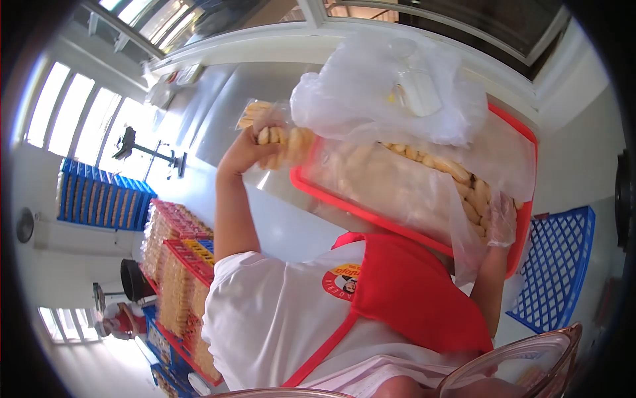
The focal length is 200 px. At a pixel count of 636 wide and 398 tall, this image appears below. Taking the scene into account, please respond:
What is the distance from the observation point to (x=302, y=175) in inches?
18.91

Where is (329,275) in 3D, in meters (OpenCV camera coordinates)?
(0.009, 0.089, 0.229)

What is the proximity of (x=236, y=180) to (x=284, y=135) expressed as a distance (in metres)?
0.114

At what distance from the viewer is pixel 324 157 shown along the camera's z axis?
0.465 metres

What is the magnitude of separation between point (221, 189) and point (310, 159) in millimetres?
223

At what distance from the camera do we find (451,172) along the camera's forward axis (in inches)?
15.35

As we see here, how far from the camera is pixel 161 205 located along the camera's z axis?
1.339 m

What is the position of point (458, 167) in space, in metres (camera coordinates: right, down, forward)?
(0.310, -0.076, 0.382)

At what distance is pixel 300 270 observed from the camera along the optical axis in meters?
0.223

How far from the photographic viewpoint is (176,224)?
1228 mm

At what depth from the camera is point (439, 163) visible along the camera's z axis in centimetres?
40.9

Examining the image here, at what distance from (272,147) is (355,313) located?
0.270 metres

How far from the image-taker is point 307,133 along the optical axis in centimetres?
32.9

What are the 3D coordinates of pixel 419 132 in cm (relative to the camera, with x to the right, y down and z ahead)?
(22.9, -16.2, 42.1)

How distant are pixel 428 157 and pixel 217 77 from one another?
1.552 metres

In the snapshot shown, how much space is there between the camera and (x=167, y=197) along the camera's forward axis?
1844mm
